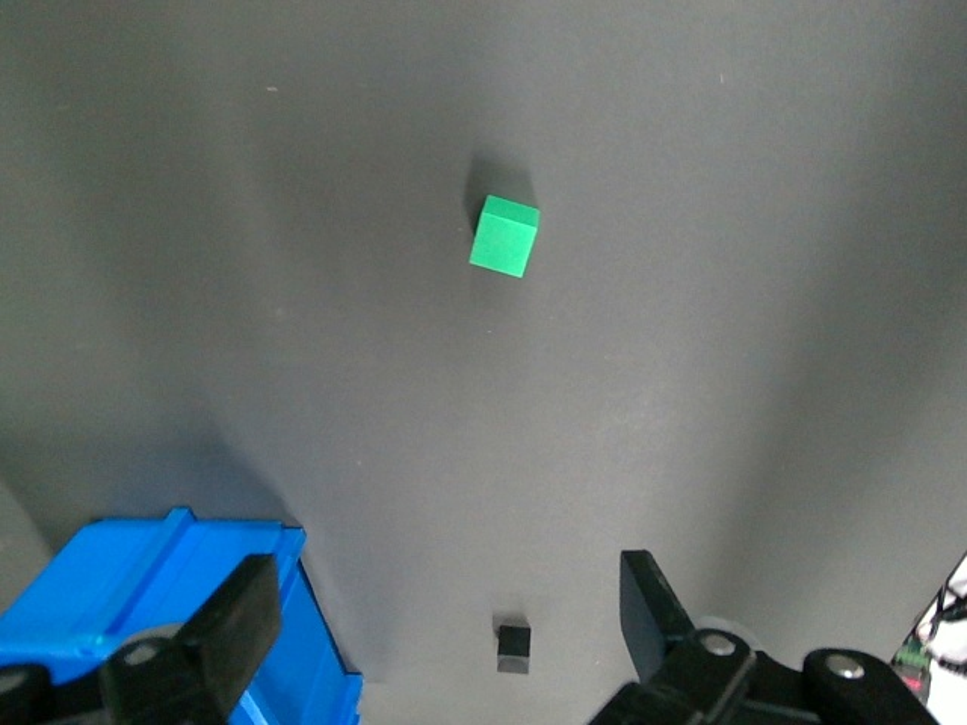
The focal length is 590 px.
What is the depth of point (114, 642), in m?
0.470
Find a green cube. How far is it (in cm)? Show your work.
Location: (508, 225)
Edge pixels: (495, 269), (515, 202)
Size in the image = √((515 − 495)² + (269 − 202)²) = 70 px
True size ≈ 4.4 cm
Depth = focal length × true size ÷ size in the image = 590 × 4.4 ÷ 70 = 37.1 cm
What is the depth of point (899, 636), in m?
0.580
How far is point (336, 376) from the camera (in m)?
0.476
